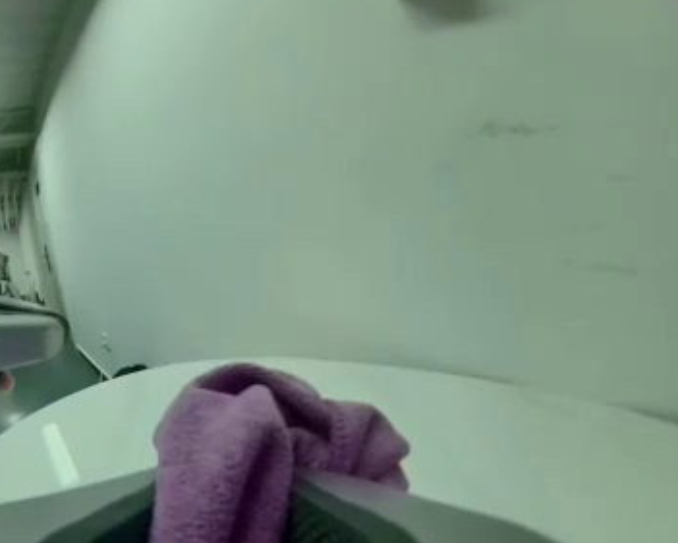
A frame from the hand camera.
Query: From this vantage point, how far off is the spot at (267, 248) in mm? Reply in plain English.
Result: Its depth is about 568 mm.
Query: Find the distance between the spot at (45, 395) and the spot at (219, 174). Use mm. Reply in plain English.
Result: Estimated: 2226 mm.
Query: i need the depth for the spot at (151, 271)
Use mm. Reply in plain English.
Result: 840 mm.
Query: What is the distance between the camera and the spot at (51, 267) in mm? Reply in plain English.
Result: It's roughly 2036 mm from the lens.
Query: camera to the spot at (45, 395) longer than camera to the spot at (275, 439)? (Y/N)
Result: Y
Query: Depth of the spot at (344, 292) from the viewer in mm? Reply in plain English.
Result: It's roughly 499 mm from the lens.
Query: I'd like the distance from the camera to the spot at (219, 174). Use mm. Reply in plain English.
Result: 606 mm.
